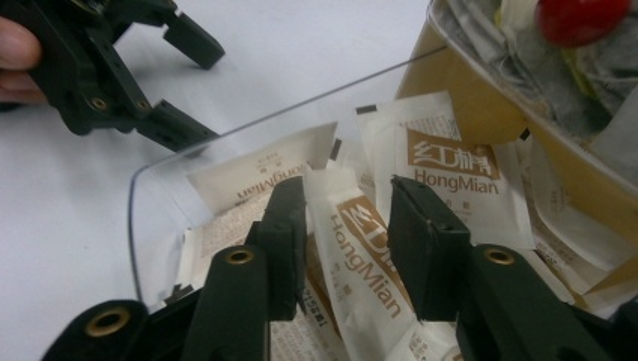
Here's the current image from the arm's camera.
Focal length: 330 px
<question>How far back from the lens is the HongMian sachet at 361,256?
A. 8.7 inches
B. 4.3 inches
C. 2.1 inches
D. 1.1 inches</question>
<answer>B</answer>
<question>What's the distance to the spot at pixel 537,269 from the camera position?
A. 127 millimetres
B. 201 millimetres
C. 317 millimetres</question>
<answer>A</answer>
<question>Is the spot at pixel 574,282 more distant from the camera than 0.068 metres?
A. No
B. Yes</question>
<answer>B</answer>
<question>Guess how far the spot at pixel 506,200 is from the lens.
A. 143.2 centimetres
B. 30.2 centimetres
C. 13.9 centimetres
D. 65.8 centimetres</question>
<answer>C</answer>
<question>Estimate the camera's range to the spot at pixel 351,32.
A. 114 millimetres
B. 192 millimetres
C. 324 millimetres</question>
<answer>C</answer>
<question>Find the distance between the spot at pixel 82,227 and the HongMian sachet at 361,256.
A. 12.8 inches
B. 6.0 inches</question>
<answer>B</answer>
